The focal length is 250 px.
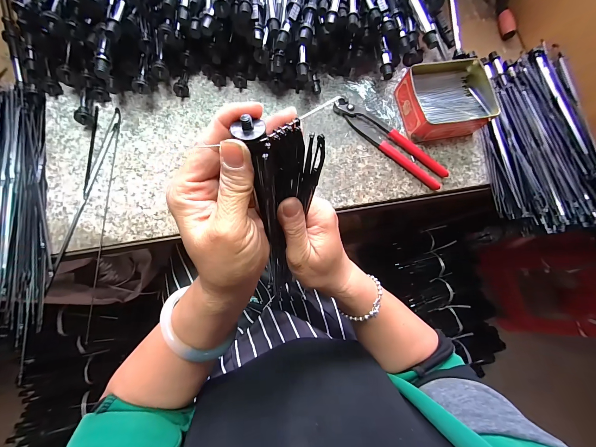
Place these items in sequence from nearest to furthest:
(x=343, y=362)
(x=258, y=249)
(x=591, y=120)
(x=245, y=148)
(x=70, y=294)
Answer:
1. (x=245, y=148)
2. (x=258, y=249)
3. (x=343, y=362)
4. (x=591, y=120)
5. (x=70, y=294)

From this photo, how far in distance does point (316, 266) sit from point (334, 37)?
340 mm

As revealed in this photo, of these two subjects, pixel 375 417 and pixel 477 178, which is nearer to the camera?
pixel 375 417

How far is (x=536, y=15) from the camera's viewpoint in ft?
1.54

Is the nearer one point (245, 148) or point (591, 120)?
point (245, 148)

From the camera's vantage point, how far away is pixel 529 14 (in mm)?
478

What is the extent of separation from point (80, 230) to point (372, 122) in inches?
16.72

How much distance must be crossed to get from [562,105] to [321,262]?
48.3 cm

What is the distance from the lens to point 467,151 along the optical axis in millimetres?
395

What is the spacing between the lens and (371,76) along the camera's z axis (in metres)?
0.41

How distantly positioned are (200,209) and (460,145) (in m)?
0.41

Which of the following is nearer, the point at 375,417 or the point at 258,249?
the point at 258,249

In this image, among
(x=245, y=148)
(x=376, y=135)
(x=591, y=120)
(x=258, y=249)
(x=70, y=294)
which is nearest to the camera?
(x=245, y=148)

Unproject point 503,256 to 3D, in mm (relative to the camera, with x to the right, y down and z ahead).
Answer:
(1031, 165, 1263)

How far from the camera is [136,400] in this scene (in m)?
0.22

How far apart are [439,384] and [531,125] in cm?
42.0

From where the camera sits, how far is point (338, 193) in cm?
36.1

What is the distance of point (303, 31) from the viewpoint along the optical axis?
0.29 m

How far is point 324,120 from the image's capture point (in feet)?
1.25

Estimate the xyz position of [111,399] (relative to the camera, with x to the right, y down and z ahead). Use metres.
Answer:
(-0.162, 0.152, 0.218)

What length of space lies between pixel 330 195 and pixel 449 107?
8.93 inches

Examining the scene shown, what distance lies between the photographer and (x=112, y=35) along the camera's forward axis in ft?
0.89

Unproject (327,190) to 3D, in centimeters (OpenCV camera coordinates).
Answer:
(4.2, -4.7, 35.9)
